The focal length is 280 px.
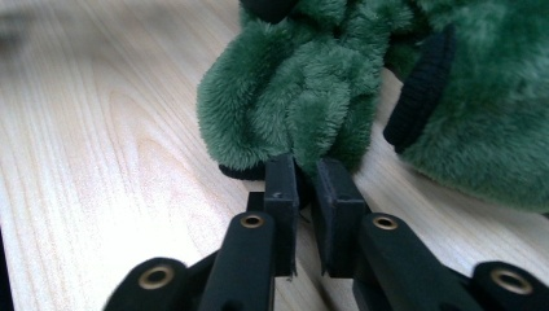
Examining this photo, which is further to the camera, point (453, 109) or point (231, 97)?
point (231, 97)

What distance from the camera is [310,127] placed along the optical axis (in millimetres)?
98

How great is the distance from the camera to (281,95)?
116mm

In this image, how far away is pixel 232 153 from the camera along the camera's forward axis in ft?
0.362

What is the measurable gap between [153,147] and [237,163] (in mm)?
52

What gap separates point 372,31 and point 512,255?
102 millimetres

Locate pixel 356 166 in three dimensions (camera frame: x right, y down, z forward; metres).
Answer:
(0.035, 0.005, 0.119)

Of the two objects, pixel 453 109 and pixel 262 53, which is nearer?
pixel 453 109

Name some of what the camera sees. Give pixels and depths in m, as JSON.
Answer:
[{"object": "garment", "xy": [290, 103], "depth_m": 0.115}, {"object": "black cuff", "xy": [421, 97], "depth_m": 0.091}]

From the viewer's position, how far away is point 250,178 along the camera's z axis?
0.379 ft

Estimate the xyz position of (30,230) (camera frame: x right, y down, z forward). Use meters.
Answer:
(-0.107, 0.033, 0.122)

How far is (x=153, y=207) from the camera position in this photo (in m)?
0.121

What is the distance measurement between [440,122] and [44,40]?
0.250 m

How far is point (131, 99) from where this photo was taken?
0.510ft

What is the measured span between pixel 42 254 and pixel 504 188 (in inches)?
6.86

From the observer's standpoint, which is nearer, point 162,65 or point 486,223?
point 486,223

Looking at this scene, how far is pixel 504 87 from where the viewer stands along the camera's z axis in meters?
0.083

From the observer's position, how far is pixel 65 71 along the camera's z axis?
0.175m
